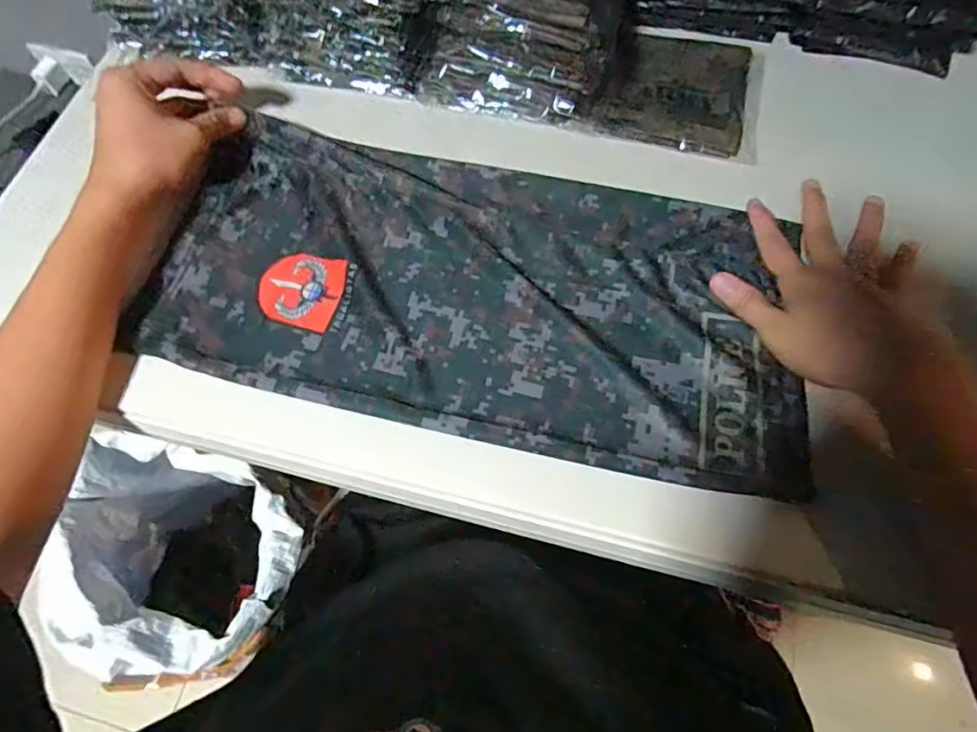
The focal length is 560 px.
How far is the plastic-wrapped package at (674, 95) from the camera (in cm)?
47.7
